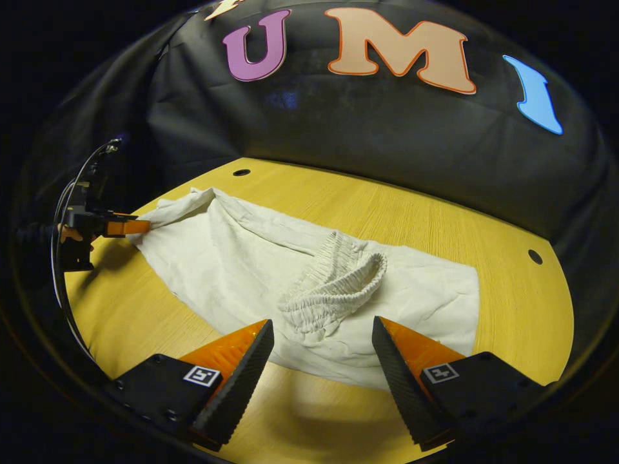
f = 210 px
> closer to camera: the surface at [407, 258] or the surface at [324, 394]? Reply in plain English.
The surface at [407, 258] and the surface at [324, 394] differ in depth, and the closer of them is the surface at [324, 394].
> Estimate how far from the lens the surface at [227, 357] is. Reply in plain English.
The camera is separated from the surface at [227, 357] by 8.6 cm.
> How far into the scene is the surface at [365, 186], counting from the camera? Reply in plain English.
The distance between the lens and the surface at [365, 186] is 55.2 cm.
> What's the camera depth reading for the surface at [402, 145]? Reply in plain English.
By my estimate, the surface at [402, 145] is 41.1 cm from the camera.
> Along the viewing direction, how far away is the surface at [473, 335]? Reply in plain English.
By my estimate, the surface at [473, 335] is 16.1 cm from the camera.
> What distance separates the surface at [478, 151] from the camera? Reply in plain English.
By my estimate, the surface at [478, 151] is 31.7 cm from the camera.
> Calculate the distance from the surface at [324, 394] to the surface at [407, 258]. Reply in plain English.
Measured in 3D, the distance from the surface at [324, 394] to the surface at [407, 258] is 23.6 cm.
